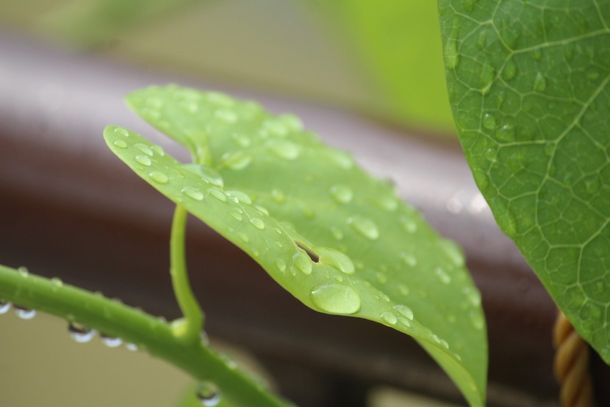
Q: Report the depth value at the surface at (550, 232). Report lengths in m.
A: 0.140
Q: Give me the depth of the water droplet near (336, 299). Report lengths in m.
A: 0.132
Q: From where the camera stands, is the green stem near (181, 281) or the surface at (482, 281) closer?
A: green stem near (181, 281)
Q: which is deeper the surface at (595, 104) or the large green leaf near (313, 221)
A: large green leaf near (313, 221)
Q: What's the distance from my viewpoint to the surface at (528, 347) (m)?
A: 0.193
